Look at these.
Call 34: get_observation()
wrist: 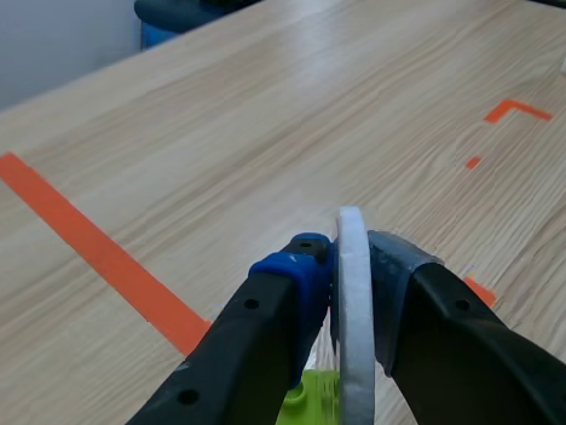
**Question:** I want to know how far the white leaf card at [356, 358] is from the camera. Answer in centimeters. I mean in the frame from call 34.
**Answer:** 9.4 cm

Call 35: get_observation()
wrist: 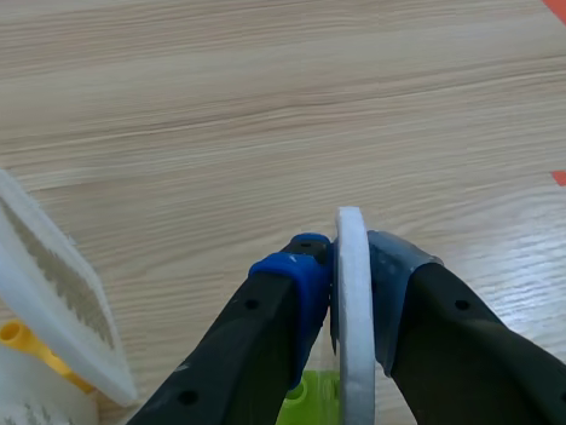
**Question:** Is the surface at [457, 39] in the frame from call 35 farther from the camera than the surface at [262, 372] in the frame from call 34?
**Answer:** yes

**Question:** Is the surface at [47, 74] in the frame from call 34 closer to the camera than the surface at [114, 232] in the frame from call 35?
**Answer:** no

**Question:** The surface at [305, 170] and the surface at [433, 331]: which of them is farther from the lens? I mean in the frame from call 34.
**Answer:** the surface at [305, 170]

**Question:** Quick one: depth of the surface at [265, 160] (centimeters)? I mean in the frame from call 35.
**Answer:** 24.5 cm

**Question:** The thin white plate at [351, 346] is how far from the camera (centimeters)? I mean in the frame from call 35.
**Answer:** 10.8 cm

